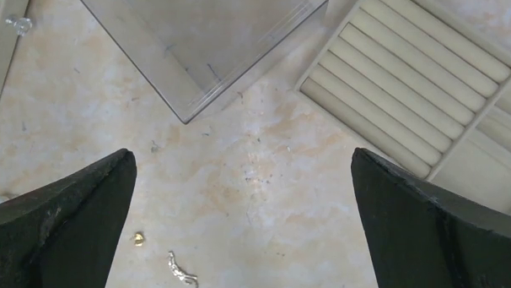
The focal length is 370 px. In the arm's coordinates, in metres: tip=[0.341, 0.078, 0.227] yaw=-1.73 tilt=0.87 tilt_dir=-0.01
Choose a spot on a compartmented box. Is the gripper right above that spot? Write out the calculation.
Compartmented box: pixel (442, 100)
Going straight down, the gripper lands at: (281, 125)
Offset right in the picture ~ 0.143 m
Offset up in the picture ~ 0.025 m
Picture right, in the arm's axes = (cos(yaw), sin(yaw)) = (cos(-1.73), sin(-1.73)) = (-0.159, -0.987)
Picture up, in the arm's axes = (-sin(yaw), cos(yaw)) = (0.987, -0.159)
Move = offset right * picture right + offset up * picture up = 0.143 * (-0.159, -0.987) + 0.025 * (0.987, -0.159) = (0.002, -0.145) m
Target = tip + move = (0.341, 0.078) + (0.002, -0.145) = (0.343, -0.067) m
Length of the move = sqrt(0.002**2 + (-0.145)**2) = 0.145 m
Lined up (within 0.02 m)? 0.145 >= 0.02, so no
